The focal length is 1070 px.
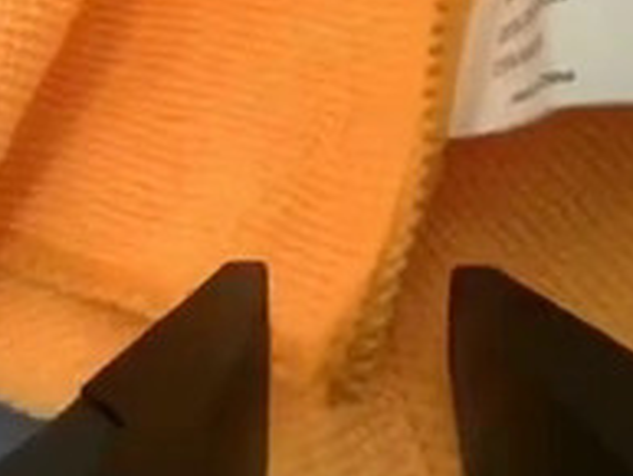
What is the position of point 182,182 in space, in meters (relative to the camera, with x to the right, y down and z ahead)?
(-0.017, -0.007, 0.133)

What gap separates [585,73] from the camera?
9.6 centimetres

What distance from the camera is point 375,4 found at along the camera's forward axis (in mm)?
123

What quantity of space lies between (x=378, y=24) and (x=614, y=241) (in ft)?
0.120

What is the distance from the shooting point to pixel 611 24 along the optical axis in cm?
9.7

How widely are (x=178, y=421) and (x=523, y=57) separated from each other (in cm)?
5.1

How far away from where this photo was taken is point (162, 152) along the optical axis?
0.442 ft

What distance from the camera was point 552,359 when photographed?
0.083 metres

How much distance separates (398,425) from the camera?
125 millimetres

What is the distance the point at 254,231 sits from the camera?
126 millimetres

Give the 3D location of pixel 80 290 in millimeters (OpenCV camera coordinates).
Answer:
(-30, 6, 132)

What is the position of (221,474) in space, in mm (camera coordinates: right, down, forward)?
(-6, 16, 73)

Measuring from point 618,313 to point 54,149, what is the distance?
2.87 inches

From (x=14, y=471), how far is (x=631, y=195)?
0.266ft

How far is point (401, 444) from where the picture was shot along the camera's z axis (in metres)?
0.126

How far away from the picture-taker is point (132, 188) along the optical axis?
0.441ft
